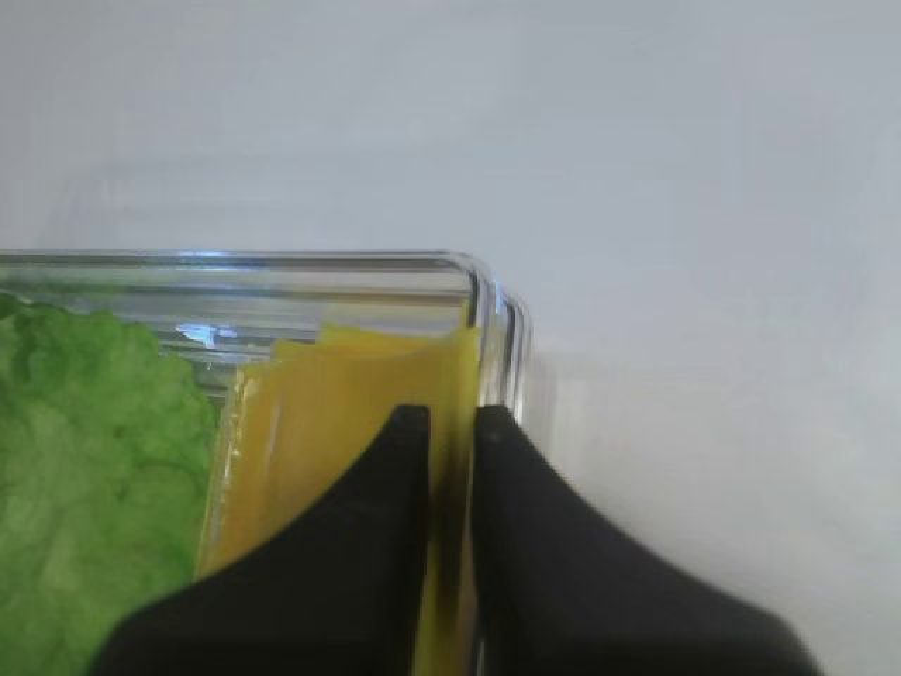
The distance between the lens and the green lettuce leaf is 20.4 centimetres.
